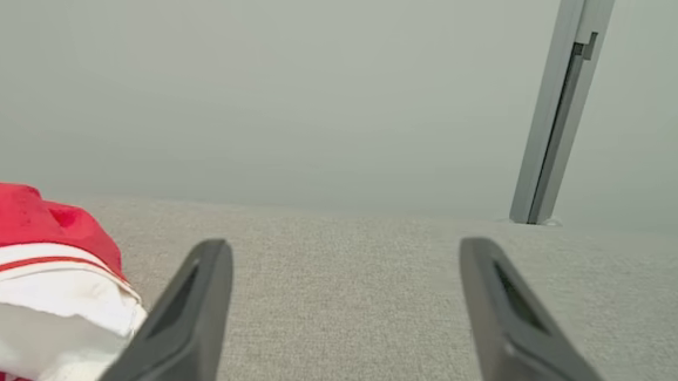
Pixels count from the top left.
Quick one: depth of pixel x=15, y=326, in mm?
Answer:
Looks like 251 mm.
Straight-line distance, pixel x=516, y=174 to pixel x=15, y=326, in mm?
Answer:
Around 646 mm.
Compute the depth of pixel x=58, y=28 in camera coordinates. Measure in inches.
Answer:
About 26.2 in from the camera.
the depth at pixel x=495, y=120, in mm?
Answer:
It's about 736 mm away.
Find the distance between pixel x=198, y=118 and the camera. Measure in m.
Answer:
It's about 0.721 m away.
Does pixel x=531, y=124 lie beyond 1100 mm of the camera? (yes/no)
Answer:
No
